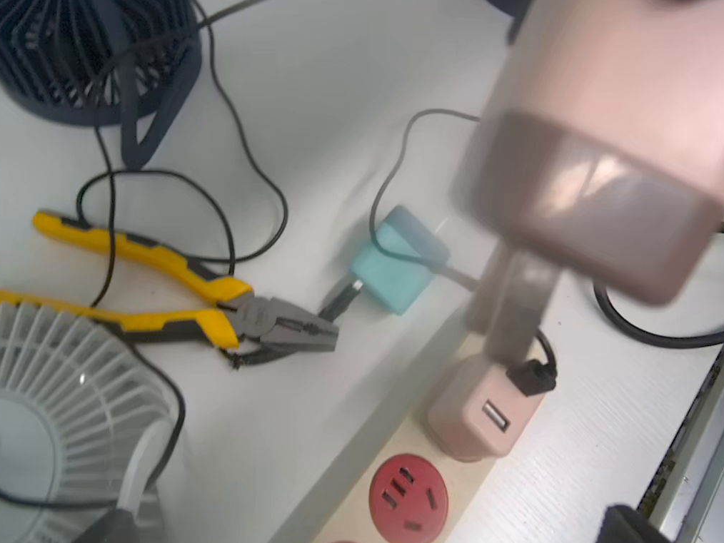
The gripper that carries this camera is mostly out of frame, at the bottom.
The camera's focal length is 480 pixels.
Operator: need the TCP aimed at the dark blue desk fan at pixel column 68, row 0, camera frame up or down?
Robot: up
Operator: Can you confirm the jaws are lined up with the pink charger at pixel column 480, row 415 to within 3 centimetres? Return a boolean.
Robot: false
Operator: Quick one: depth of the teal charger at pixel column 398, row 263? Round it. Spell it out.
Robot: twenty-six centimetres
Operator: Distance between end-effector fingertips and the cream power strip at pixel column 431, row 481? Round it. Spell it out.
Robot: fourteen centimetres
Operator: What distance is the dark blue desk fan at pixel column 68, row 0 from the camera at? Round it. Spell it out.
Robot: twenty-six centimetres
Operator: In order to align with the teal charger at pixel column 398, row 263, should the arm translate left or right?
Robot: right
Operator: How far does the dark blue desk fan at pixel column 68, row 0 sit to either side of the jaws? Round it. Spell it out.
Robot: sixteen centimetres to the left
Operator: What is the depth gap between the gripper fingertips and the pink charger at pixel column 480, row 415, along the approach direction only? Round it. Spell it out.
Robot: eight centimetres
